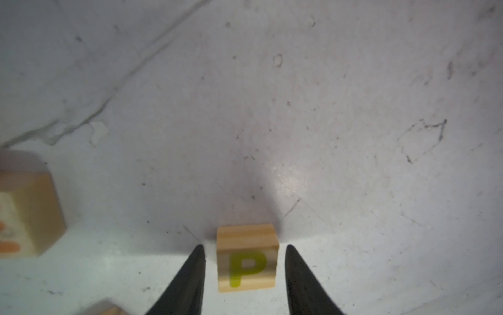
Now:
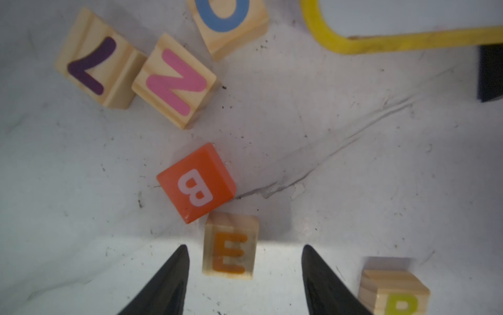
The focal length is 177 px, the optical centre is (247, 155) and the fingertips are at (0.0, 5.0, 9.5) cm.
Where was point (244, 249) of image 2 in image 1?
[4, 219]
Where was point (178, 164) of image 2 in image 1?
out of view
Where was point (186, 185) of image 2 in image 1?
out of view
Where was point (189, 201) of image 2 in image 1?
out of view
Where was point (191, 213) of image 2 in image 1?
out of view
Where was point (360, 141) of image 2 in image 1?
[172, 49]
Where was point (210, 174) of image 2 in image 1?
out of view
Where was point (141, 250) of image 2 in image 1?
out of view
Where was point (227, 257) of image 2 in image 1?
out of view
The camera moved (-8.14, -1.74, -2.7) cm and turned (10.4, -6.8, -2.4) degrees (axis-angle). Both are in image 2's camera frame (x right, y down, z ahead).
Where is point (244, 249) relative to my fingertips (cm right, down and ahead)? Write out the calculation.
In image 1: (4, 219)
Lens distortion: small
Without the rotation = (4, 219) rotated by (-10.4, 6.8, 2.4) degrees = (39, 236)
Shift in x = 39 - 244 = -205 px
Pixels from centre = 39 - 247 = -208 px
Depth = (focal length * move right - pixels from centre * move ahead) / shift = (177 * (-8.14) - (-208) * (-2.7)) / (-205) = (-1440.78 - 561.6) / (-205) = -2002.38 / (-205) = 9.8 cm
Right of the camera ≈ -0.1 cm
Down from the camera ≈ 4.9 cm
From the fingertips = (right, down, depth) - fingertips = (-0.1, 4.9, 9.8) - (0.0, 5.0, 9.5) = (-0.1, -0.1, 0.3) cm
Between the fingers? yes
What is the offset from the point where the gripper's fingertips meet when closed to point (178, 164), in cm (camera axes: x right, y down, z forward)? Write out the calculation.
In image 1: out of view, so can't triangulate
Depth by eye ≈ 8.8 cm
Right of the camera = (x - centre x) * depth / focal length = (178 - 247) * 8.8 / 177 = -3.4 cm
Down from the camera = (y - centre y) * depth / focal length = (164 - 155) * 8.8 / 177 = 0.4 cm
From the fingertips = (right, down, depth) - fingertips = (-3.4, 0.4, 8.8) - (0.0, 5.0, 9.5) = (-3.4, -4.6, -0.7) cm
Between the fingers? no
